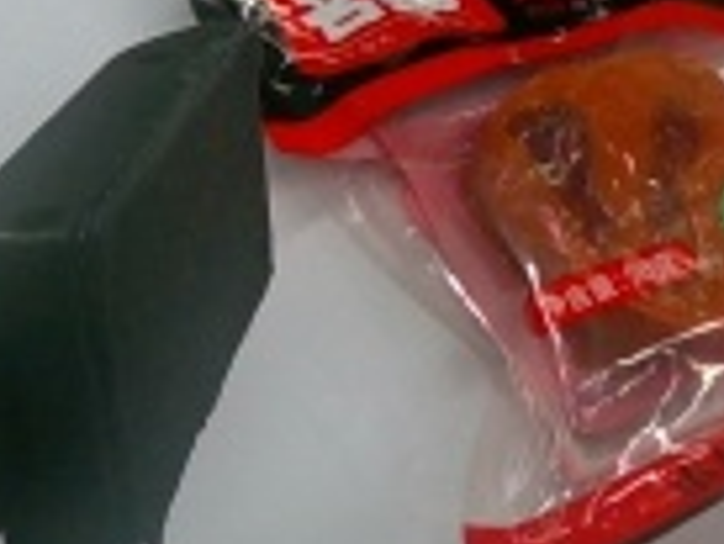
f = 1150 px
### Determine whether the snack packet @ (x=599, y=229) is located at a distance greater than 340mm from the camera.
No

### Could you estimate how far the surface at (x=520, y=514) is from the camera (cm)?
It's 16.6cm away.

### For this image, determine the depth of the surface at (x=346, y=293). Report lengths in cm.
20.0cm.

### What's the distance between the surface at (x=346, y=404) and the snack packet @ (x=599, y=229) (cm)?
~4.9cm

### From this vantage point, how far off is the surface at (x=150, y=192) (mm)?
It's 83mm away.

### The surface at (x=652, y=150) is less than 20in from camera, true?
Yes

